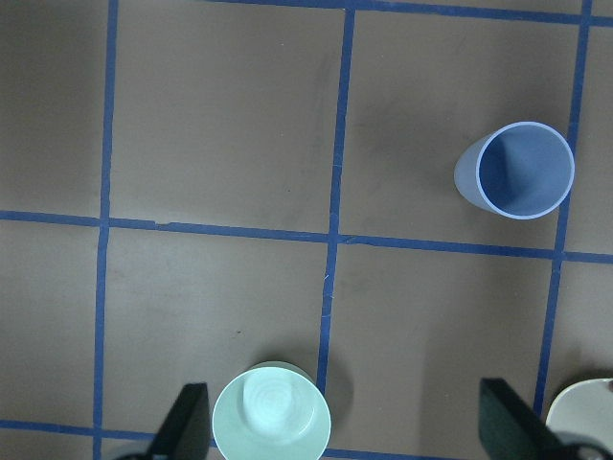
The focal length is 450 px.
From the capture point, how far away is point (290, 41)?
0.454 m

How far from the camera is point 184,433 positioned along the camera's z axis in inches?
4.60

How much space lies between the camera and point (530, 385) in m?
0.481

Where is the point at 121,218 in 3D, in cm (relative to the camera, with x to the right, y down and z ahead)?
(-20.0, -1.3, 47.6)

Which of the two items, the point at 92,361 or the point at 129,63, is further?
the point at 92,361

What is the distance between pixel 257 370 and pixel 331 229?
0.161m

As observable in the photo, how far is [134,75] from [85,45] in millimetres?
59

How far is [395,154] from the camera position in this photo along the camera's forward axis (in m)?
0.462

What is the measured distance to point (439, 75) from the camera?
1.486ft

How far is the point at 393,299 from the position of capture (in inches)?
18.73

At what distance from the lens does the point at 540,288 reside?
471 millimetres

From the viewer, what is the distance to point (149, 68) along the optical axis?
460 millimetres

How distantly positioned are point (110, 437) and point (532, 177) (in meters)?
0.521

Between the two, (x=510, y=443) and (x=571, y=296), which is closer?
(x=510, y=443)

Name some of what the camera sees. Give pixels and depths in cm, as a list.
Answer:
- free cup (517, 172): 43.6 cm

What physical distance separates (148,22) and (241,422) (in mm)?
434

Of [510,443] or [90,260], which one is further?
[90,260]

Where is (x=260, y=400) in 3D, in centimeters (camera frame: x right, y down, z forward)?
(-5.3, 18.7, 49.0)
